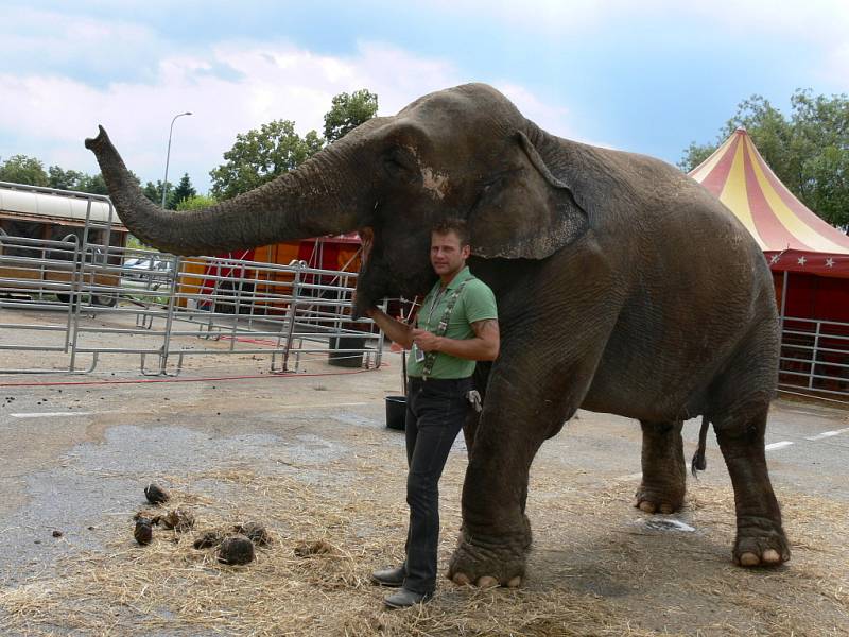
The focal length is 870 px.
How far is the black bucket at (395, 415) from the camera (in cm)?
859.4
